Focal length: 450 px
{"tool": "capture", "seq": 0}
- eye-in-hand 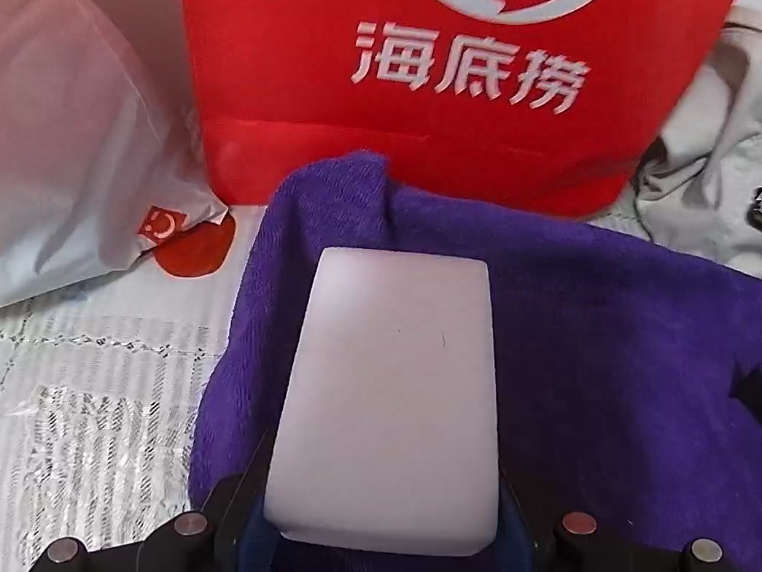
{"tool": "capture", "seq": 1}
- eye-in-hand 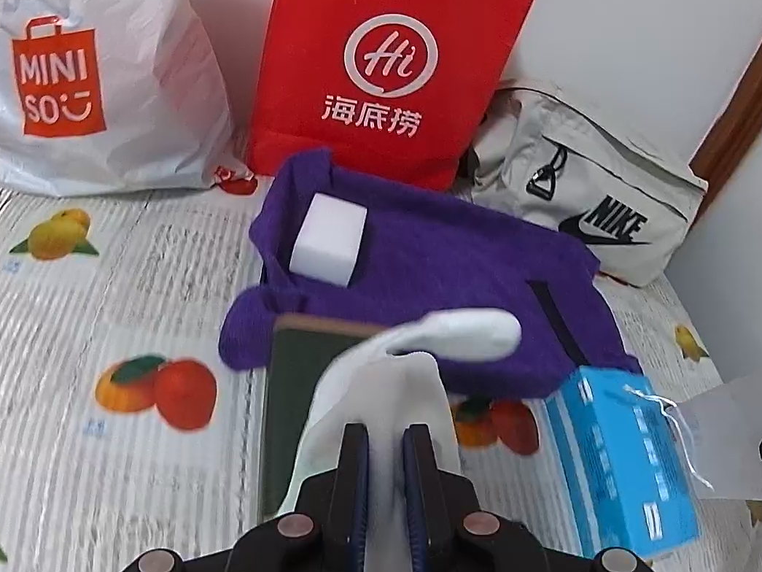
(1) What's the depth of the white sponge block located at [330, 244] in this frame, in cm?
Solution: 34.8
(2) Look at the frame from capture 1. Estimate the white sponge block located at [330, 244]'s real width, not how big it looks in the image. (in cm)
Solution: 5.1
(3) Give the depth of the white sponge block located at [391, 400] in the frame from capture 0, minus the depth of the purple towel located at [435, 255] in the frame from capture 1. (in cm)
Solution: -33.2
